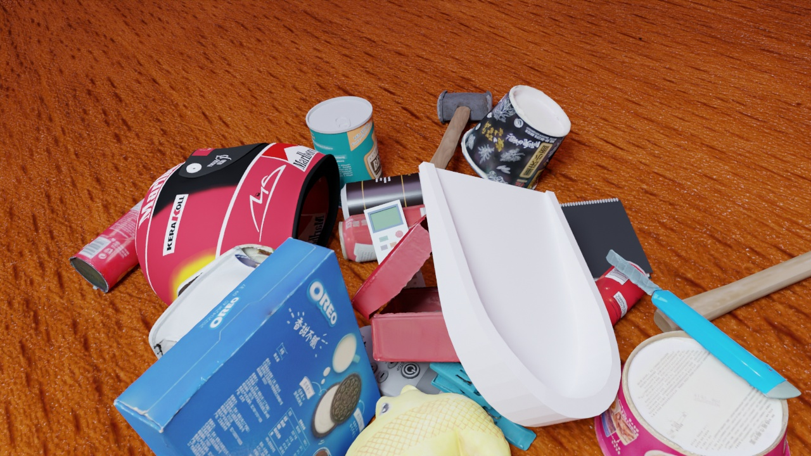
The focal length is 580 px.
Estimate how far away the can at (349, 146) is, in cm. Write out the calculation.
Edge pixels: (334, 97), (354, 182)
Physical span: about 13.5 cm
Span in the image = sqrt((354 - 334)^2 + (182 - 97)^2) = 87 px
Depth = focal length * physical span / span in the image = 580 * 13.5 / 87 = 90.0 cm
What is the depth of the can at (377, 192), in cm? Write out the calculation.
Edge pixels: (341, 201), (420, 187)
Physical span: about 12.0 cm
Span in the image = sqrt((420 - 341)^2 + (201 - 187)^2) = 80 px
Depth = focal length * physical span / span in the image = 580 * 12.0 / 80 = 87.0 cm
